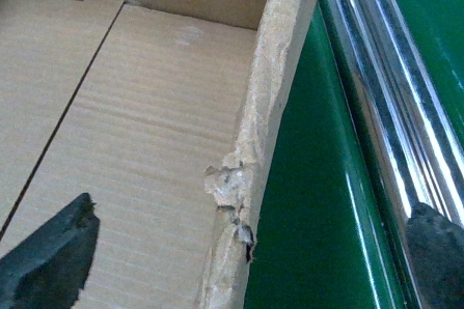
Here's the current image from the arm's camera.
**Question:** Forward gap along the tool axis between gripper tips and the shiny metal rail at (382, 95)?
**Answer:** Approx. 217 mm.

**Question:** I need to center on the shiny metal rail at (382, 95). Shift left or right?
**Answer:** Confirmed: right.

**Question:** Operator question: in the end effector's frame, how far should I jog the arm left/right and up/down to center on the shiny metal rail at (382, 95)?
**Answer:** The gripper should go 122 mm to the right and 81 mm down.

